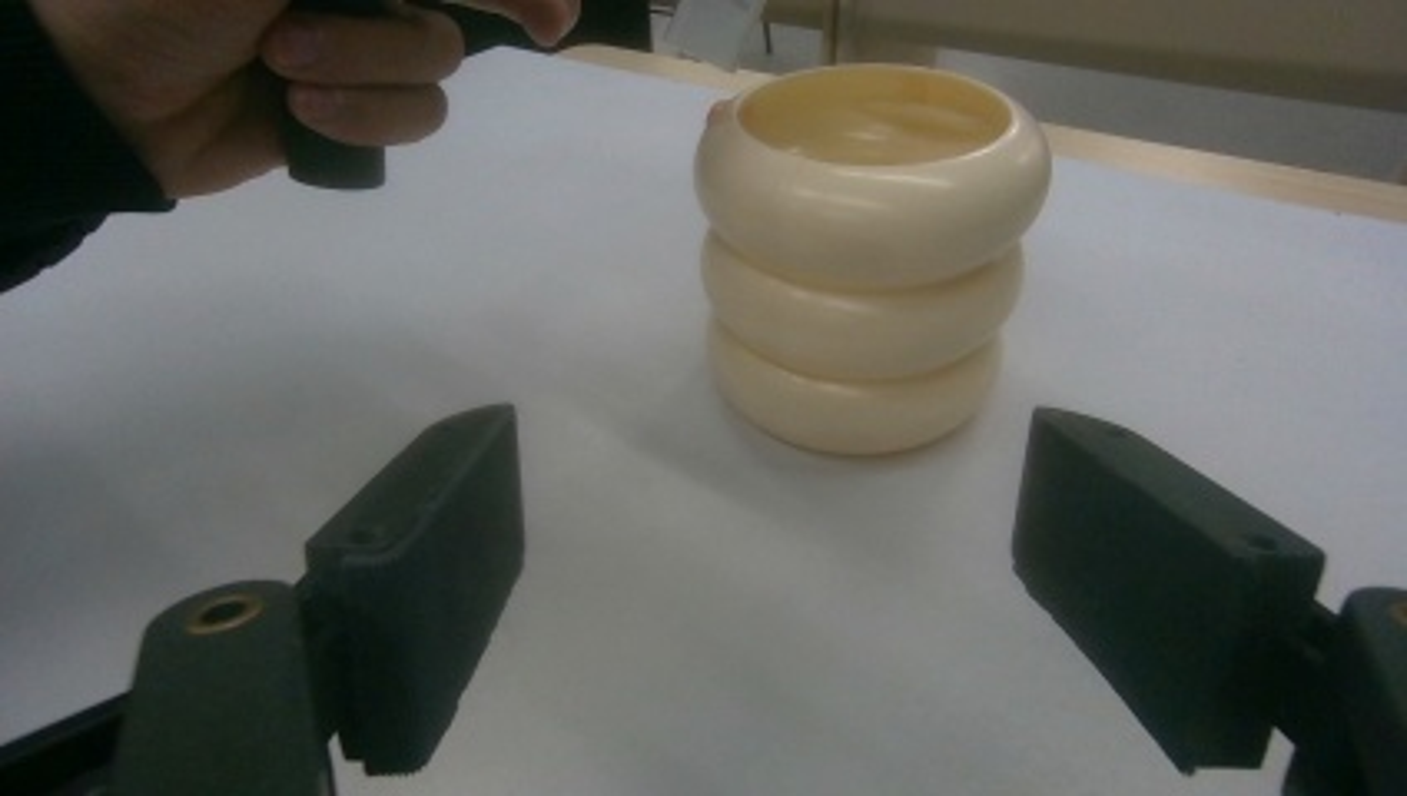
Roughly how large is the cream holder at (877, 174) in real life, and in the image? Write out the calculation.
Physical size ≈ 12.8 cm
Edges: (871, 67), (871, 452)
Apparent size = 452 − 67 = 385 px
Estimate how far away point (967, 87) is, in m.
0.227
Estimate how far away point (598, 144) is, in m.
0.452
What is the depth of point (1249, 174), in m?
0.416
